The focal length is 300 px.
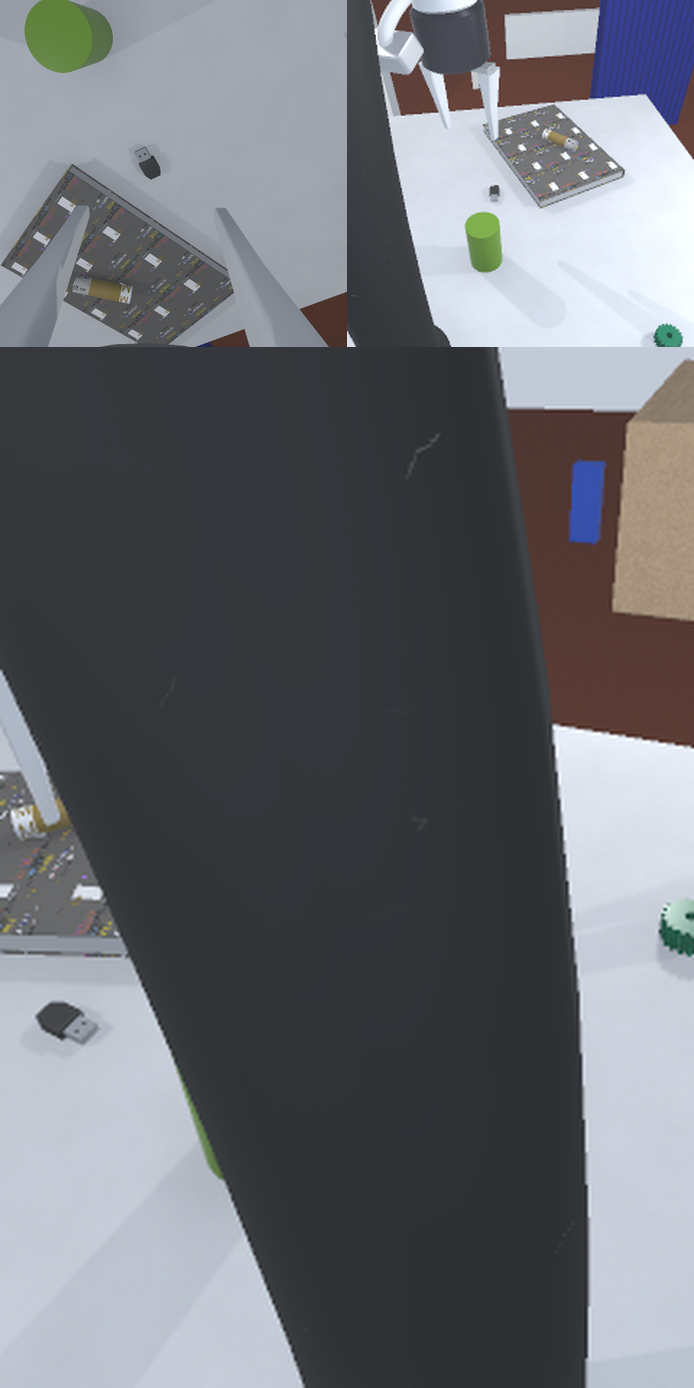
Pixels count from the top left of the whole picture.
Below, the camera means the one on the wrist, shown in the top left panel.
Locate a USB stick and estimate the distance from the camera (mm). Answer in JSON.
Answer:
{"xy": [147, 163], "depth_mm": 286}

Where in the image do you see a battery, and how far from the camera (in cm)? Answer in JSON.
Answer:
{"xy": [102, 289], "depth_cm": 32.3}

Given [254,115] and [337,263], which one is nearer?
[254,115]

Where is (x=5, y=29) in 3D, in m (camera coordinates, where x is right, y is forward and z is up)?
(-0.143, 0.241, 0.122)

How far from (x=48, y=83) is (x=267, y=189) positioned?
233 millimetres

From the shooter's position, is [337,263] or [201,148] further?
[337,263]

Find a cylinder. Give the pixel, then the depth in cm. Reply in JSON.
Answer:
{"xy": [67, 35], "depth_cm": 18.1}

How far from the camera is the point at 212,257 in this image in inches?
13.46

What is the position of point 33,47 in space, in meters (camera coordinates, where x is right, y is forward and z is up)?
(-0.090, 0.183, 0.081)

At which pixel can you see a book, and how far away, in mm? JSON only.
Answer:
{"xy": [126, 258], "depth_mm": 324}

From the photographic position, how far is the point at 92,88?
262 millimetres

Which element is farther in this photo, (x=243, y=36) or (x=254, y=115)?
(x=254, y=115)

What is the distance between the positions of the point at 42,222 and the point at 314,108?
28.7cm

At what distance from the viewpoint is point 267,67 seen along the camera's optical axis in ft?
0.842

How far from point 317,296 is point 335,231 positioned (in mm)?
93

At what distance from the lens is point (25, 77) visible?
258mm

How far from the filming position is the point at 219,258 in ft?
1.124

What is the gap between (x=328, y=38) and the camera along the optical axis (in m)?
0.248

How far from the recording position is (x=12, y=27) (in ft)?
0.790

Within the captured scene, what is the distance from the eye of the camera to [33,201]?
0.312 m

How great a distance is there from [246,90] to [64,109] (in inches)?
6.54
